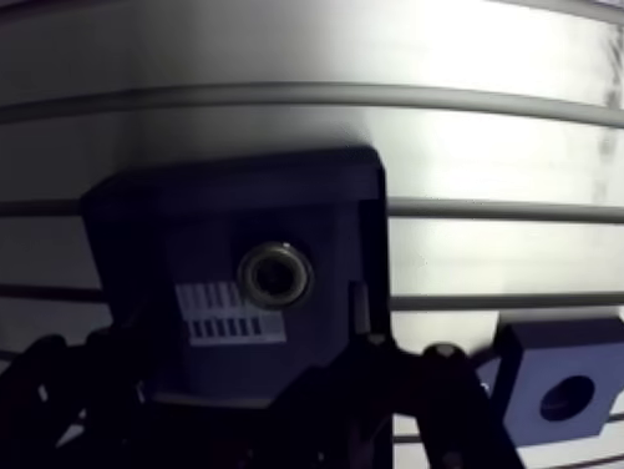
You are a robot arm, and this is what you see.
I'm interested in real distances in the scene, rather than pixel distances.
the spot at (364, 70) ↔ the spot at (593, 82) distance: 10.7 centimeters
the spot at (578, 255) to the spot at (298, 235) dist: 14.3 centimeters
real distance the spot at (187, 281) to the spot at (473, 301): 14.4 centimeters
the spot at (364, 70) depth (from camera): 18.8 centimeters
